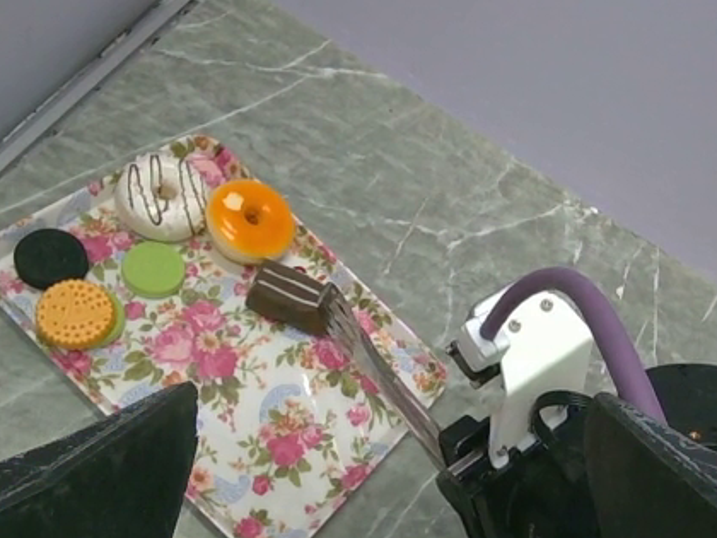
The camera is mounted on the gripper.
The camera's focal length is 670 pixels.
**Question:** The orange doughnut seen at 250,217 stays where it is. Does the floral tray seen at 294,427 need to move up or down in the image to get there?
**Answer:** Up

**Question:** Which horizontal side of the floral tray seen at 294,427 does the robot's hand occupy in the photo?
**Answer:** Right

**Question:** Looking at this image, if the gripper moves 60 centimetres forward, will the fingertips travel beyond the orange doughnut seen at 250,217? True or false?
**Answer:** True

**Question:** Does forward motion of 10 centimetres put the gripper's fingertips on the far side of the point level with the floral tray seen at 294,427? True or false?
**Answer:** False

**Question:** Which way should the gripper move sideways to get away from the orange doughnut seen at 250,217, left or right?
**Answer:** Right

